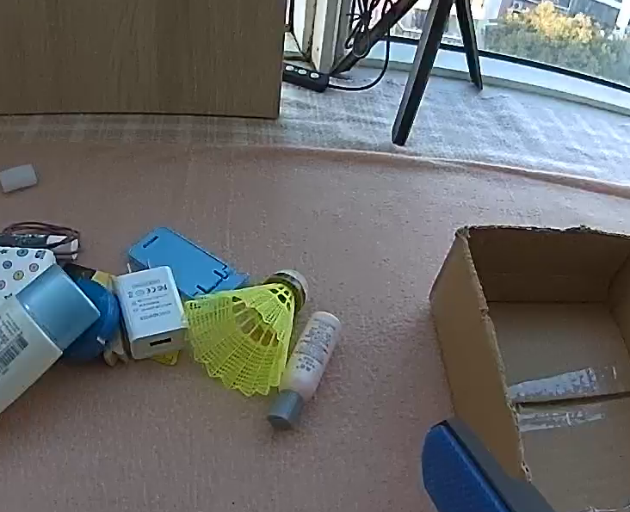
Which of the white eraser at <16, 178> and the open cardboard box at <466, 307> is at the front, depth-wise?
open cardboard box
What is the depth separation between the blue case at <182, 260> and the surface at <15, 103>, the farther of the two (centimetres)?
9.6
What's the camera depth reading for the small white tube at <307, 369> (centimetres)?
28.2
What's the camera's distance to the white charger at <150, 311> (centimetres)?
28.6
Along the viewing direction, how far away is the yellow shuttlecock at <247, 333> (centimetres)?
27.5
